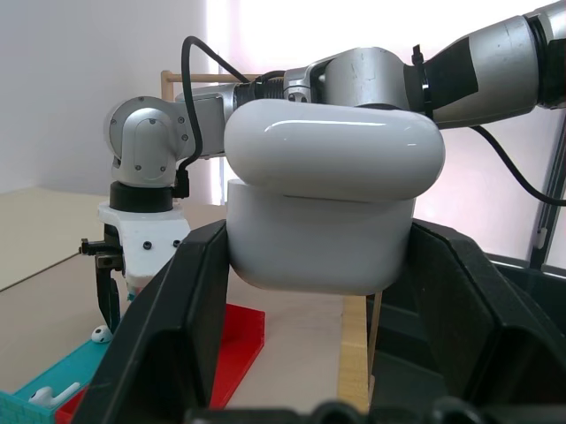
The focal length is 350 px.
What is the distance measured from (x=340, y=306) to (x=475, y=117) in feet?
0.747

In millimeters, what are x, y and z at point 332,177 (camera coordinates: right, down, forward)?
(11, -8, 76)

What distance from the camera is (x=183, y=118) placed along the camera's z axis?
27.4cm

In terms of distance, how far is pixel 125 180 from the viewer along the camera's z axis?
25.9cm

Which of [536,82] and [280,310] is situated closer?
[536,82]

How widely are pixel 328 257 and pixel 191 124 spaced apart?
21.6cm

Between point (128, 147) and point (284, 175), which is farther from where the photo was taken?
point (128, 147)

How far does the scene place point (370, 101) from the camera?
24.1 cm

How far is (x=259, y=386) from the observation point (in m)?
0.262

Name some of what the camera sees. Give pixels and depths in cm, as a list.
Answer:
- case [332, 202]: 8.6 cm

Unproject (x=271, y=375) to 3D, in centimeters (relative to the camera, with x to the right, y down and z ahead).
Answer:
(-0.9, 12.7, 27.4)

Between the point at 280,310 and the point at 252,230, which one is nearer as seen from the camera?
the point at 252,230

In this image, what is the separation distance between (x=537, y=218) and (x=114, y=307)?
142.5cm

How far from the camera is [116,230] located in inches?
10.30

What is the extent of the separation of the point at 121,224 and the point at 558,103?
0.314 metres

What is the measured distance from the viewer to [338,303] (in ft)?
1.266

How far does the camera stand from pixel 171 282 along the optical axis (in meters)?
0.067

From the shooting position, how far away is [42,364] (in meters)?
0.272
